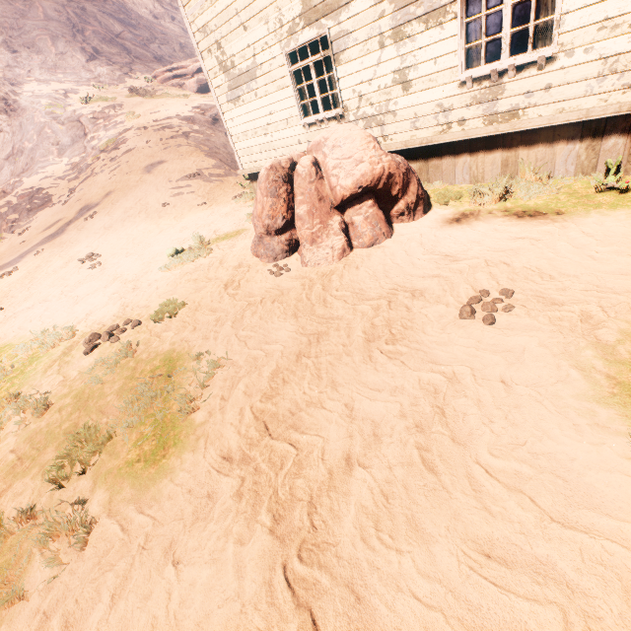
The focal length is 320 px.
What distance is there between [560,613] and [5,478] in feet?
15.1

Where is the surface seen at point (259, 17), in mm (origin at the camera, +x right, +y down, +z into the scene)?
(-1294, -6927, 7328)

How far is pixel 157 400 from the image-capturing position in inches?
139

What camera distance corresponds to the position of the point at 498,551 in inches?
67.9

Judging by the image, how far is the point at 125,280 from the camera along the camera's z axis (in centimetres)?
756

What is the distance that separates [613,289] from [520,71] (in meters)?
4.17

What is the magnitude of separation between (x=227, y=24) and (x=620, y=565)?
37.3 feet

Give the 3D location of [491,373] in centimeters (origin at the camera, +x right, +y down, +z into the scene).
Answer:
(148, 49, 266)

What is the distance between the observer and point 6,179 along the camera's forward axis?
22.5 meters

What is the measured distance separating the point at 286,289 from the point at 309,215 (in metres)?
1.46

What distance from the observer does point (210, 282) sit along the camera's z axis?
5977 mm

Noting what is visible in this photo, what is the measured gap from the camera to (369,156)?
5316 millimetres

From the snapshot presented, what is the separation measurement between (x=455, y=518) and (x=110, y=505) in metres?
2.64

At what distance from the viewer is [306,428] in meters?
2.72

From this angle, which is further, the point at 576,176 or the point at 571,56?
the point at 576,176

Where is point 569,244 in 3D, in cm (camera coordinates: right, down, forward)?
(310, -87, 386)

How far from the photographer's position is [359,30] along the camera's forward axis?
618 cm

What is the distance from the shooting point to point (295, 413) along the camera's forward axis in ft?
9.47

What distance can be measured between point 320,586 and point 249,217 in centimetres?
888

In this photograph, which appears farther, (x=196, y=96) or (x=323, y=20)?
(x=196, y=96)

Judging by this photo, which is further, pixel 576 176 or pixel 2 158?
pixel 2 158

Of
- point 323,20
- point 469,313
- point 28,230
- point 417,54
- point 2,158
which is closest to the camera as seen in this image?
point 469,313

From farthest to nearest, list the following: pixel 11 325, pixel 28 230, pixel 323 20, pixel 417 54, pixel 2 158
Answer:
pixel 2 158
pixel 28 230
pixel 11 325
pixel 323 20
pixel 417 54
